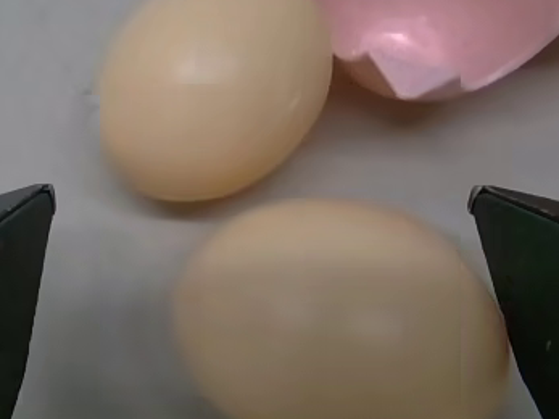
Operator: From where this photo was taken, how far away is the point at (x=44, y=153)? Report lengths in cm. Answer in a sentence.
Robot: Relative to the camera, the point at (x=44, y=153) sits at a depth of 11.7 centimeters.
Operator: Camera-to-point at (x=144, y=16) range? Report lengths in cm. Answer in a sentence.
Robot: Relative to the camera, the point at (x=144, y=16) sits at a depth of 10.5 centimeters.
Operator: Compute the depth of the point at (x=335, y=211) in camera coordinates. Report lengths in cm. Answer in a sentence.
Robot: The distance from the camera to the point at (x=335, y=211) is 9.2 centimeters.
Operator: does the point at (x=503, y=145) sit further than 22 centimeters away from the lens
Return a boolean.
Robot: false
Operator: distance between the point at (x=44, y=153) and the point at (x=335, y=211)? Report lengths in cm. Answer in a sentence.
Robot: The point at (x=44, y=153) and the point at (x=335, y=211) are 5.9 centimeters apart.
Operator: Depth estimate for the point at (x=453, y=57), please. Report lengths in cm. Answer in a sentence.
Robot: From the look of it, the point at (x=453, y=57) is 13.4 centimeters from the camera.
